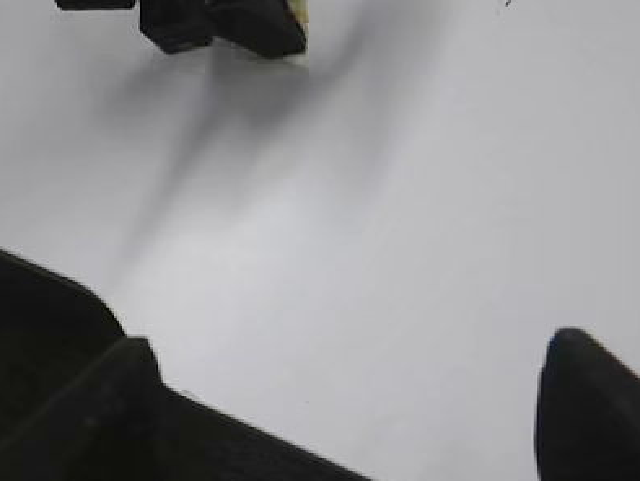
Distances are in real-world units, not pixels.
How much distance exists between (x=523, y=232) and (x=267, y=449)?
0.732 metres

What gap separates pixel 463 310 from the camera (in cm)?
32.7

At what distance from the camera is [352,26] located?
1.246 feet

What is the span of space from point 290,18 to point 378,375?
0.512 ft

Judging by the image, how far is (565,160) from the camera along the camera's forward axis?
1.158 feet

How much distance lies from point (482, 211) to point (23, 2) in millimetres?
234

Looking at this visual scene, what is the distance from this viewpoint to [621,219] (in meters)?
0.342

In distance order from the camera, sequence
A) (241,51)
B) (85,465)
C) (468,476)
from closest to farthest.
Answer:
(85,465) → (468,476) → (241,51)

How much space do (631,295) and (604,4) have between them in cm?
15.0

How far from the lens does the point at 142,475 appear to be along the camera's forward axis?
110mm

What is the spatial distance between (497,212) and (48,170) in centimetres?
19.4

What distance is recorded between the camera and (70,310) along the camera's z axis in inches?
41.82

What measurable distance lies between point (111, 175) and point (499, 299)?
0.173 metres

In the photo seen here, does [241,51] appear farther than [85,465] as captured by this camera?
Yes

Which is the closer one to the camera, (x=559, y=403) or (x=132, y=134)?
(x=559, y=403)

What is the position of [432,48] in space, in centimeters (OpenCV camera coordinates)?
(5.3, -9.1, 37.5)

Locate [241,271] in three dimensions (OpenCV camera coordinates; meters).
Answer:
(-0.032, 0.013, 0.334)

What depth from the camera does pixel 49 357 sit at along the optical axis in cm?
104.2

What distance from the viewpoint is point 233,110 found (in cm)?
36.2

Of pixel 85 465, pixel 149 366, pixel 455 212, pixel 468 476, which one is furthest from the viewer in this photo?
pixel 455 212

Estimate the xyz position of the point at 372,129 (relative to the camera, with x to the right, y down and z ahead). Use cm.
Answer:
(2.4, -5.0, 35.8)

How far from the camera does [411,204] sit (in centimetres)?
34.5

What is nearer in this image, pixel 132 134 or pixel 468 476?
pixel 468 476
